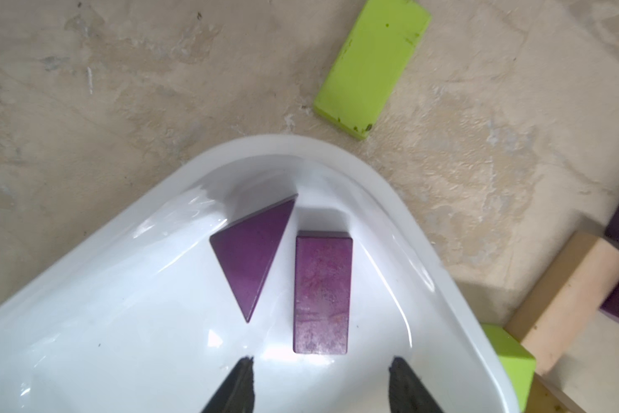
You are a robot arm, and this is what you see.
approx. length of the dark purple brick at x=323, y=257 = 2.4 inches.
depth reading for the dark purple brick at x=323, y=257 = 5.4 inches.
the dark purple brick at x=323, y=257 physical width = 1.1 inches.
